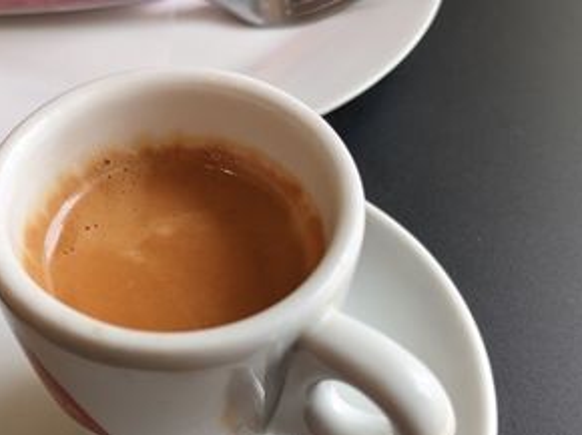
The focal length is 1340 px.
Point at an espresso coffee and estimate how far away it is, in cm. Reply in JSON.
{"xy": [173, 237], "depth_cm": 24.9}
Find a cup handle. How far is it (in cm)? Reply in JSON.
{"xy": [378, 381], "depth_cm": 20.1}
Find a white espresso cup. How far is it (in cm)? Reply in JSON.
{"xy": [231, 359], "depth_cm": 20.4}
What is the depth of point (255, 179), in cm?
25.0
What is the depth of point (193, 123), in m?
0.25
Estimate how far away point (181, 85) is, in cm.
23.8
